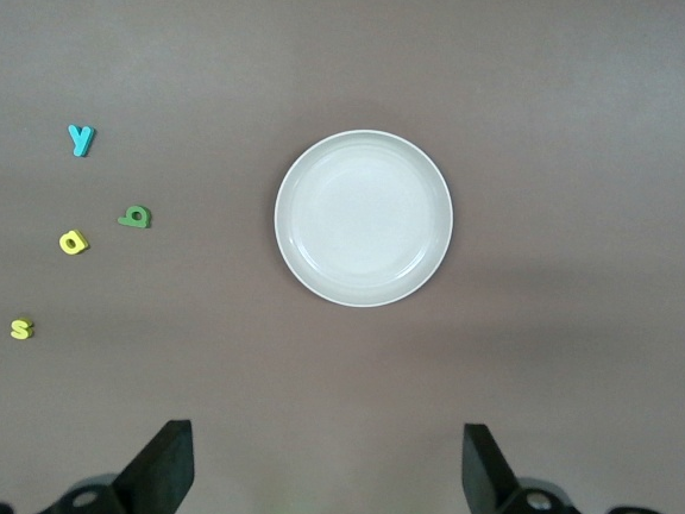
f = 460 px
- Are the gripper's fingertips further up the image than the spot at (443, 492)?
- yes
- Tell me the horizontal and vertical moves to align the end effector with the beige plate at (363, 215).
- right: 16 mm, up: 74 mm
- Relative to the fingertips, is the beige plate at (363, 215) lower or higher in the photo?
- higher
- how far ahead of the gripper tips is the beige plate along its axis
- 376 mm
